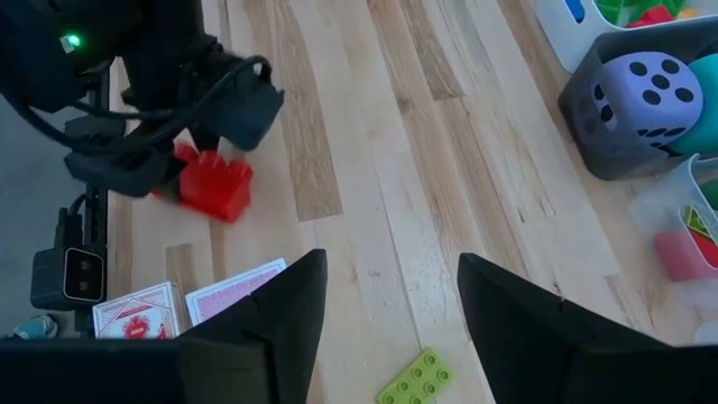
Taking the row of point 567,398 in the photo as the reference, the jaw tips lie above it.
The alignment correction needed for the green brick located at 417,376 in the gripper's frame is 4 centimetres to the right and 20 centimetres down.
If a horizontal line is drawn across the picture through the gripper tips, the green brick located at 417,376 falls below it.
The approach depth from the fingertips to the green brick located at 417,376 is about 15 centimetres.
